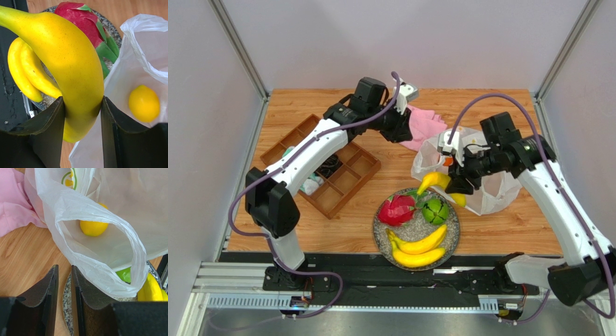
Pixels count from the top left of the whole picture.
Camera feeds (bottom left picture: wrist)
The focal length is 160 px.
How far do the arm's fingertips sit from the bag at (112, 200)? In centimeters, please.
34.4 cm
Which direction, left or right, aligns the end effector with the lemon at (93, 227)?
right
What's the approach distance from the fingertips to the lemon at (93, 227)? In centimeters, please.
18.5 cm
